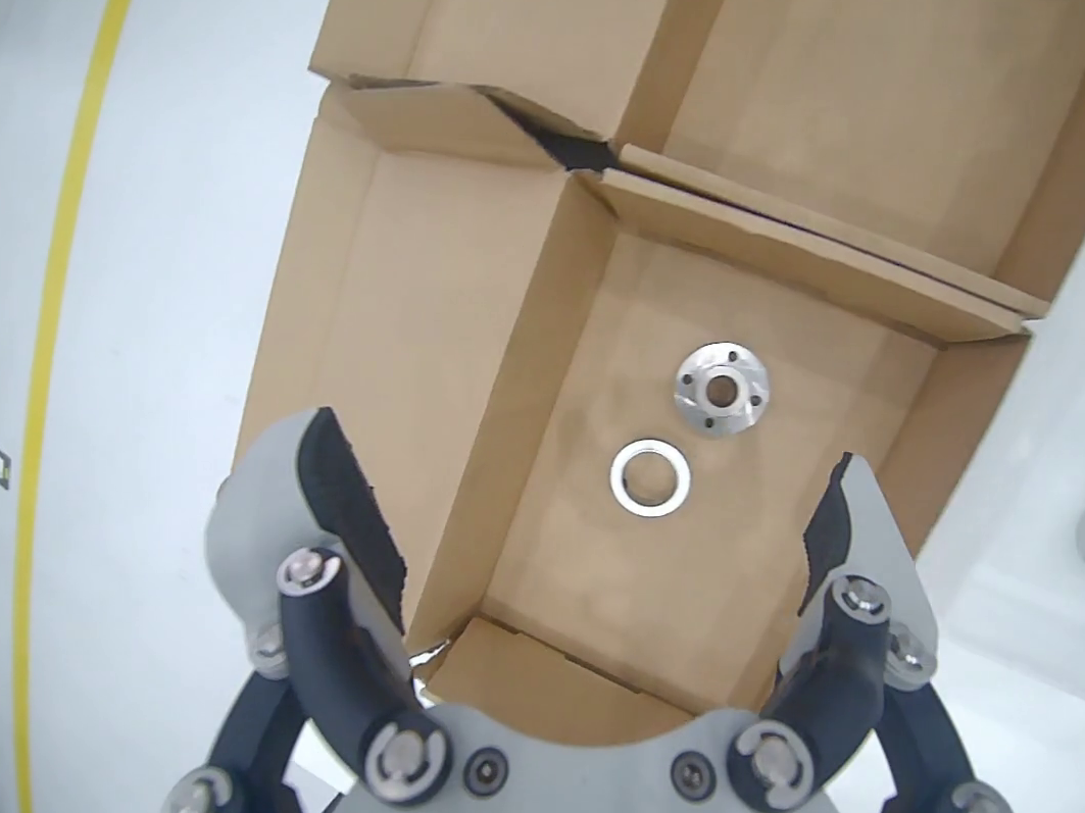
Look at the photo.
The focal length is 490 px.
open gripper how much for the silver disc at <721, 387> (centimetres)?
5.6 cm
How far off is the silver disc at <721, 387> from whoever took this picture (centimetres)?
29.7 cm
